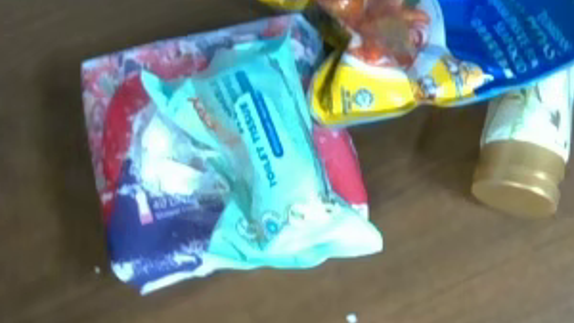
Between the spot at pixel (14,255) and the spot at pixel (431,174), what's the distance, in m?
Approximately 0.250 m.
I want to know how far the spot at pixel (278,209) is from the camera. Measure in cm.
Approximately 27.7 cm.
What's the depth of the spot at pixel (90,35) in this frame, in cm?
Approximately 41.6 cm.
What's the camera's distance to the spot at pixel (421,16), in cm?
Approximately 35.9 cm.
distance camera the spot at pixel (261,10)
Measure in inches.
Approximately 16.0 in.
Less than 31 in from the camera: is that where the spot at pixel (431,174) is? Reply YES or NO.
YES.
